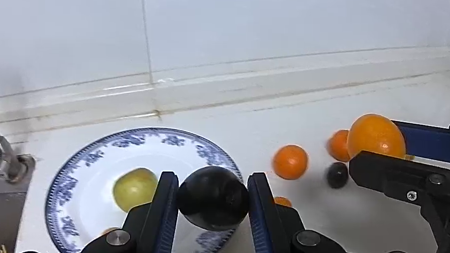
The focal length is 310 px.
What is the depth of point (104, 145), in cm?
38.2
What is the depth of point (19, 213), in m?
0.305
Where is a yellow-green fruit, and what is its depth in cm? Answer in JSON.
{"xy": [134, 188], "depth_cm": 28.0}
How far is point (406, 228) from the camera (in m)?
0.266
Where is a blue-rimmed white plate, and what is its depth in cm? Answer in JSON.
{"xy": [81, 209], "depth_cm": 30.0}
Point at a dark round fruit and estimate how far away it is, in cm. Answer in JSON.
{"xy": [214, 200], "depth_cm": 10.9}
